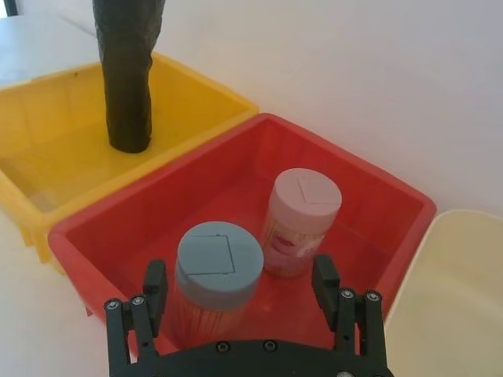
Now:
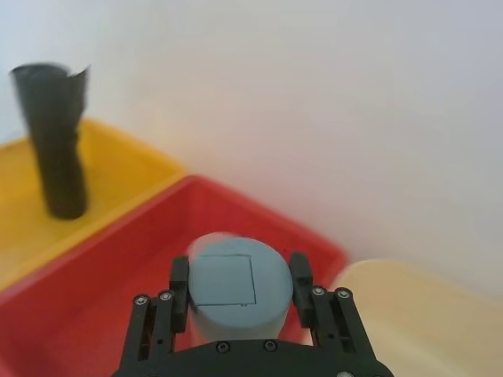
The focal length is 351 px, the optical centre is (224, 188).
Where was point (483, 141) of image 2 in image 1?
[488, 121]
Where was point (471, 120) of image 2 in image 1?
[479, 100]
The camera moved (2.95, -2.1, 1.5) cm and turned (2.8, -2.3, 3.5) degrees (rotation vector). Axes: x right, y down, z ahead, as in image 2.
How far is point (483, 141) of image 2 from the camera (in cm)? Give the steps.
Match in image 1: (488, 121)
Lens distortion: small
With the camera's turn undone = (488, 121) rotated by (-2.8, 2.3, -3.5) degrees = (504, 120)
Disparity in x = 504 − 483 = 21 px
Pixels from centre = 504 − 224 = 280 px
Depth = (focal length × move right − pixels from centre × move ahead) ÷ disparity = (351 × 2.95 − 280 × 1.5) ÷ 21 = (1035.45 − 420) ÷ 21 = 615.45 ÷ 21 = 29.3 cm
